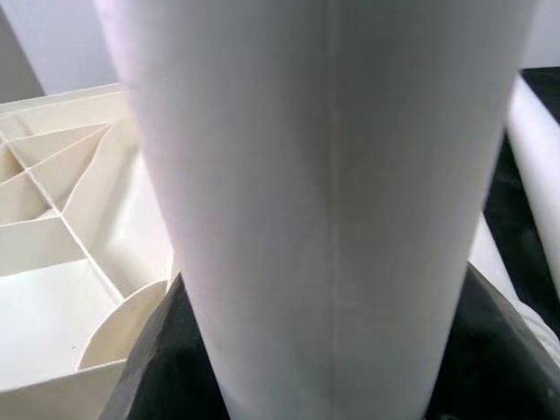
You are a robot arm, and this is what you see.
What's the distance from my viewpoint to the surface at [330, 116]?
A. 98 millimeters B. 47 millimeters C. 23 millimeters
B. 47 millimeters
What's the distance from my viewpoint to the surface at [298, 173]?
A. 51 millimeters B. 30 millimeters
A. 51 millimeters
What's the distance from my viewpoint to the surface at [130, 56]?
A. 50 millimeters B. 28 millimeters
A. 50 millimeters
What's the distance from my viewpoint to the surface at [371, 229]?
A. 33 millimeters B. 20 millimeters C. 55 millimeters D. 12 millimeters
C. 55 millimeters
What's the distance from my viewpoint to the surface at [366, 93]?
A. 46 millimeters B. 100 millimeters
A. 46 millimeters
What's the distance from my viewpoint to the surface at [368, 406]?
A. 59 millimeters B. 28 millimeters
A. 59 millimeters
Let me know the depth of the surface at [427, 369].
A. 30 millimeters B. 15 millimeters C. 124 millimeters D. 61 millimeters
D. 61 millimeters
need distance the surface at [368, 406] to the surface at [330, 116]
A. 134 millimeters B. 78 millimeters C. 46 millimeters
C. 46 millimeters
